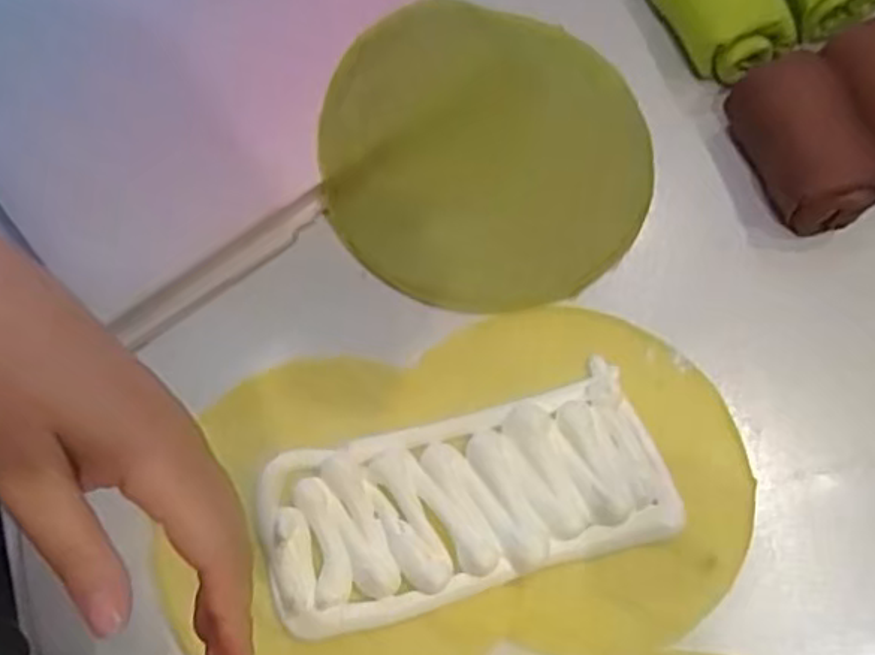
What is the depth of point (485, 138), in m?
0.51
